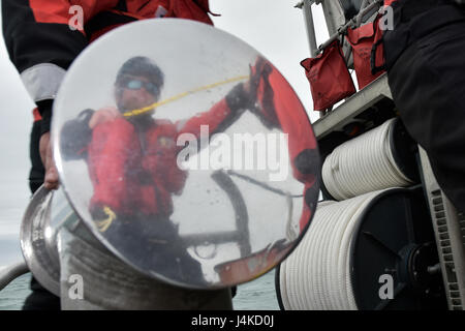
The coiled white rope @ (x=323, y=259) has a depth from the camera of 1.93 m.
